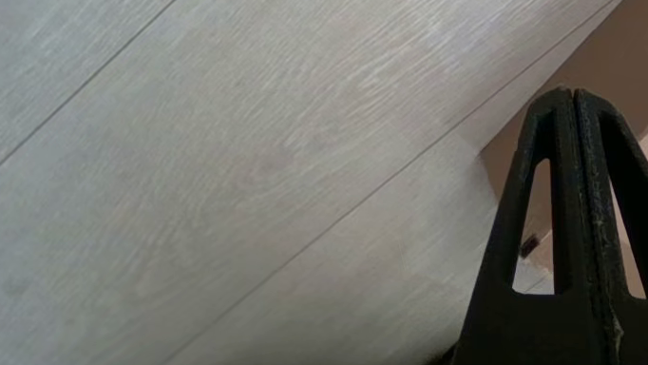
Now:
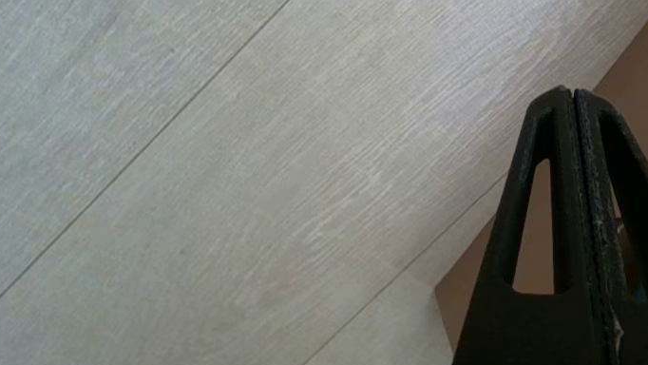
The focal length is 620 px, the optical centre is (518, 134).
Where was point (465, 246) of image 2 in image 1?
[514, 111]
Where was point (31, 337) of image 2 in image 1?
[86, 156]
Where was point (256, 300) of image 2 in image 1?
[305, 143]
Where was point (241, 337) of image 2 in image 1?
[288, 180]
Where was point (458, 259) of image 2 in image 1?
[506, 124]
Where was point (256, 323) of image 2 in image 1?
[303, 167]
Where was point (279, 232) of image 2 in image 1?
[335, 74]
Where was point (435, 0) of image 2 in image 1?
out of view
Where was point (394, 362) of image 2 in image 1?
[432, 223]
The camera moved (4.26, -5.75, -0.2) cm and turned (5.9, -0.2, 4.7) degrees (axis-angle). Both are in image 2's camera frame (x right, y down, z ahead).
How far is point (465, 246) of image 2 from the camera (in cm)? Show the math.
Same point in image 1: (514, 111)
Lens distortion: small
Corrected for the turn = (514, 111) rotated by (-5.9, 0.2, -4.7) degrees = (517, 175)
Parallax in y = 175 - 246 = -71 px
Pixels from centre = 175 - 134 = 41 px
Depth = (focal length * move down - pixels from centre * move ahead) / parallax = (620 * (-5.75) - 41 * (-0.2)) / (-71) = (-3565 - (-8.2)) / (-71) = -3556.8 / (-71) = 50.1 cm
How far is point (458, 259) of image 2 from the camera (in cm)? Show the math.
Same point in image 1: (506, 124)
Lens distortion: small
Corrected for the turn = (506, 124) rotated by (-5.9, 0.2, -4.7) degrees = (510, 189)
Parallax in y = 189 - 259 = -70 px
Pixels from centre = 189 - 134 = 55 px
Depth = (focal length * move down - pixels from centre * move ahead) / parallax = (620 * (-5.75) - 55 * (-0.2)) / (-70) = (-3565 - (-11)) / (-70) = -3554 / (-70) = 50.8 cm
